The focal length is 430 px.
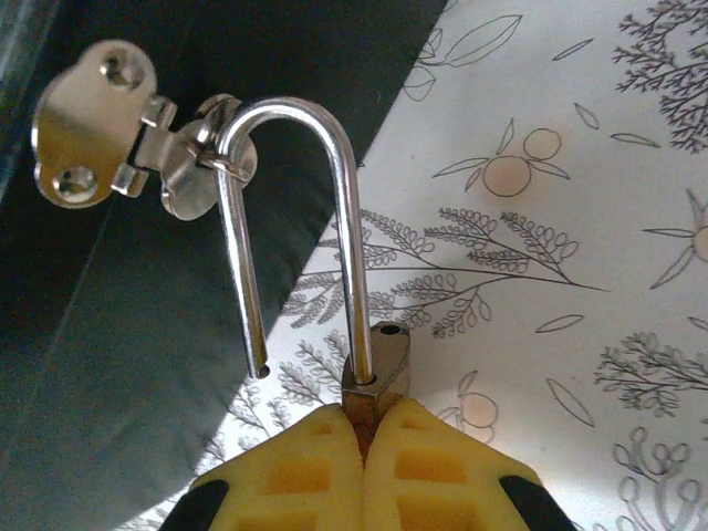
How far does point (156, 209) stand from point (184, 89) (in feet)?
0.067

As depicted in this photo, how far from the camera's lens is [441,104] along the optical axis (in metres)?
0.117

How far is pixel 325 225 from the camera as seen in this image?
0.421ft

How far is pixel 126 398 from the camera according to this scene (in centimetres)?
9.5

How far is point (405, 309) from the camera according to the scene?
0.391 ft

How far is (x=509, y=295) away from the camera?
0.356 ft

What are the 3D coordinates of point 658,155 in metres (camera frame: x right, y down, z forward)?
(0.068, -0.025, 0.097)

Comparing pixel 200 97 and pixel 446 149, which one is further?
pixel 446 149

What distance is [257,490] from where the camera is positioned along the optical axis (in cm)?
6.3

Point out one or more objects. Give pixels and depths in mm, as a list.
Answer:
- hasp (167,167): 67 mm
- brass padlock (378,360): 96 mm

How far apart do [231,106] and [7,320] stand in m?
0.047

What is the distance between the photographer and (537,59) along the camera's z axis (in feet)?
0.353

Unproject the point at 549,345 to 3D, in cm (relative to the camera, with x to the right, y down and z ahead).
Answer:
(4.7, 2.0, 10.5)

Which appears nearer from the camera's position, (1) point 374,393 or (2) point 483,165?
(1) point 374,393

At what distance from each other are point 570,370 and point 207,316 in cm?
8.8

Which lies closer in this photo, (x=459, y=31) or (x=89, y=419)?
(x=89, y=419)

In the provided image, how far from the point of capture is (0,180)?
0.174 ft

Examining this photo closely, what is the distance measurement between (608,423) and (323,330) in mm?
77
